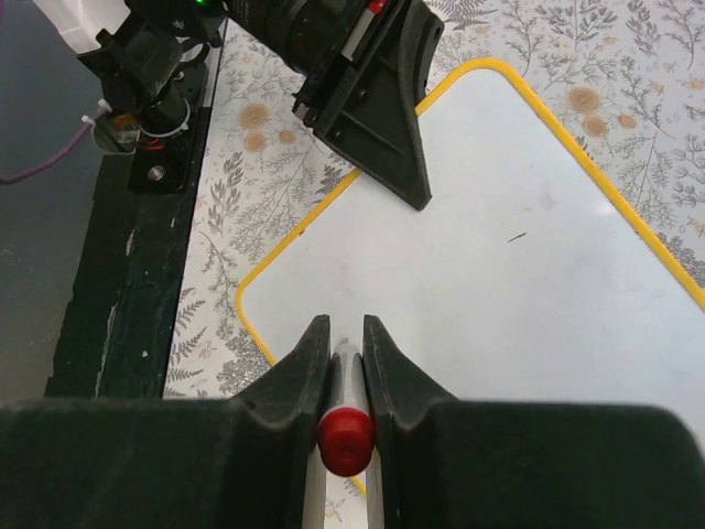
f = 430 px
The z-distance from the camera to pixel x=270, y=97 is 54.9 cm.
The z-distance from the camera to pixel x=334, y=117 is 27.2 cm.
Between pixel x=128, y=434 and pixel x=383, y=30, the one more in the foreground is pixel x=128, y=434.
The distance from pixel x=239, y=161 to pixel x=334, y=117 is 27.6 cm.
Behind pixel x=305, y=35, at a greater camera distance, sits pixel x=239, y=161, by 24.4 cm.
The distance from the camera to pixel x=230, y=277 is 46.3 cm.
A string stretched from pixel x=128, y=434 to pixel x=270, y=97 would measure 57.3 cm.
